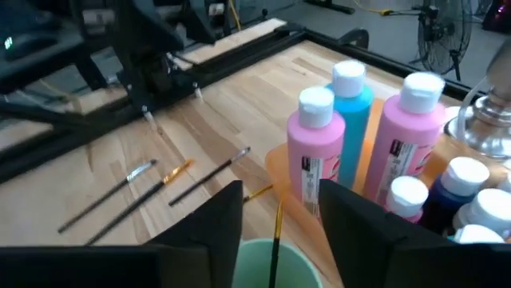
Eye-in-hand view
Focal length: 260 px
Query: Rotate the picture 90 degrees clockwise: which edge, top or bottom, is the taller teal bottle at (354, 93) now closer to?
Result: bottom
Query: To separate the taller teal bottle at (354, 93) from the gripper, is it good advice to move the taller teal bottle at (354, 93) toward the camera image's right?
Result: yes
